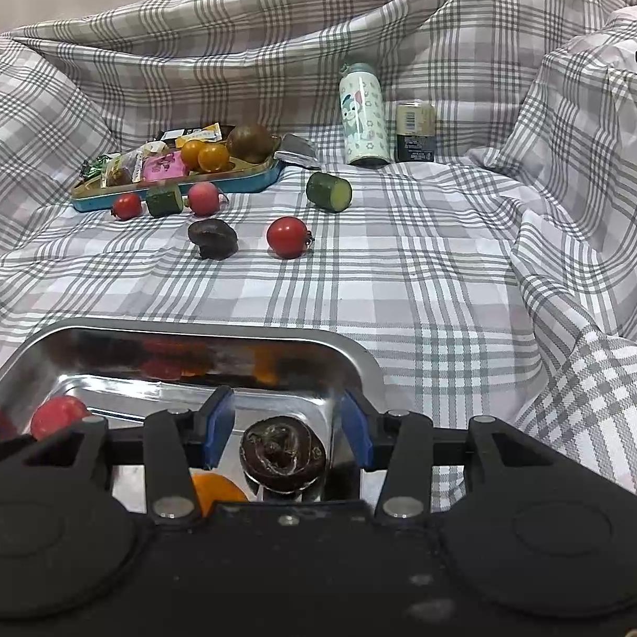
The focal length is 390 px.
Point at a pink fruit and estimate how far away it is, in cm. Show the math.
Location: (203, 198)
Edges: (188, 203), (220, 196)
Size in the image = sqrt((220 - 188)^2 + (203 - 196)^2) = 33 px
True size: about 3.7 cm
Distance = focal length * true size / size in the image = 390 * 3.7 / 33 = 43.7 cm
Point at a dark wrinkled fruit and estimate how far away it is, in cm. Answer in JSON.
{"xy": [283, 453], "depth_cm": 18.2}
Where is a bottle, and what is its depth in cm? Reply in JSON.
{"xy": [363, 115], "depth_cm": 50.6}
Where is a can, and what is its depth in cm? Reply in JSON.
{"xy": [416, 132], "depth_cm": 50.2}
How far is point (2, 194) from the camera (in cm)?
43.2
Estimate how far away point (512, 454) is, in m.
0.074
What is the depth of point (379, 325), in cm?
25.5
